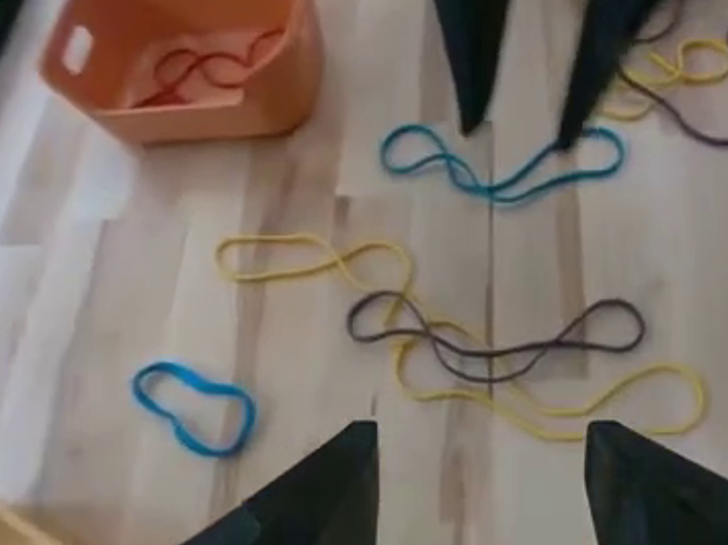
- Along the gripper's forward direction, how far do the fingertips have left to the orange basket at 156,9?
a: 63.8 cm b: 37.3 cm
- b
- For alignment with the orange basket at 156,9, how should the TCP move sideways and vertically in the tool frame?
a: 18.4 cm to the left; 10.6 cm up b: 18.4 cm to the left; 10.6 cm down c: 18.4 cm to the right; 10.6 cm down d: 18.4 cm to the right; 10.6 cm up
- a
